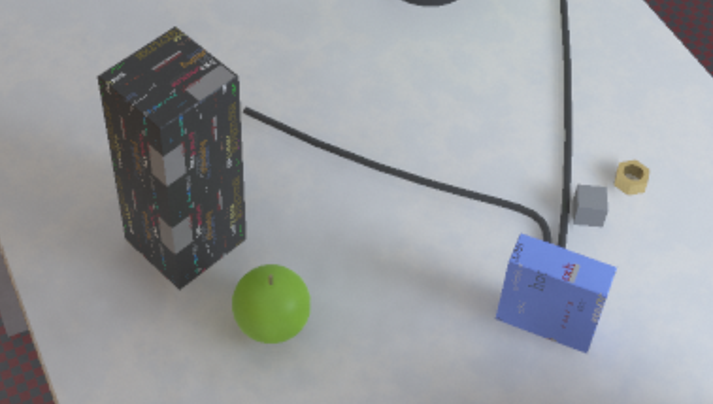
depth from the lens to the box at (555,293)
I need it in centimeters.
Approx. 94 cm.

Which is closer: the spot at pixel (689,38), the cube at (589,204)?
The cube at (589,204).

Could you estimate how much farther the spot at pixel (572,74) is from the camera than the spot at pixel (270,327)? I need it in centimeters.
Approx. 22 cm.

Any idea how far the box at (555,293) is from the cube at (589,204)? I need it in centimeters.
Approx. 12 cm.

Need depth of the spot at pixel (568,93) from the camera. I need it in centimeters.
Approx. 113 cm.

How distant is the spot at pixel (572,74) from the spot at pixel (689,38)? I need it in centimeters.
Approx. 136 cm.

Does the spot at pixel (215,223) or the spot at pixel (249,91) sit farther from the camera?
The spot at pixel (249,91).

